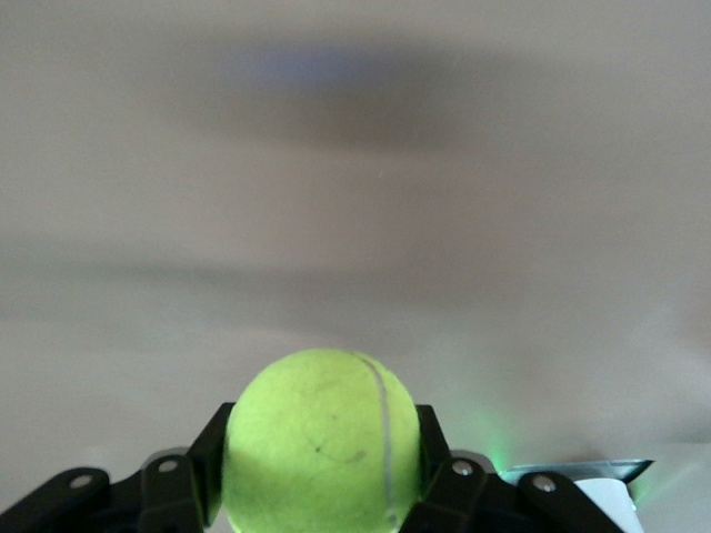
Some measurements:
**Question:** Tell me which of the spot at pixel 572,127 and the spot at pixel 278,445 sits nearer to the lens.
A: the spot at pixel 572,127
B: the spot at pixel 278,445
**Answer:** B

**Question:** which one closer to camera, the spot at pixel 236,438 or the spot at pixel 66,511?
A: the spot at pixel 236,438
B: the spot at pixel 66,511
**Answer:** B

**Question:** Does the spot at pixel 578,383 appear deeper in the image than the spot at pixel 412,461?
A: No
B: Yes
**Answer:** B

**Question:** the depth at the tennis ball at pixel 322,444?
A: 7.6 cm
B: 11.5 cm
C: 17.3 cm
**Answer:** B

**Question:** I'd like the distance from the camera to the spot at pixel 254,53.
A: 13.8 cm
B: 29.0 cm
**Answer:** A

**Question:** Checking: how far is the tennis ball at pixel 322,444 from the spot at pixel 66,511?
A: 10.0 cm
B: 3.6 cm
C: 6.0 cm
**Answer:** C

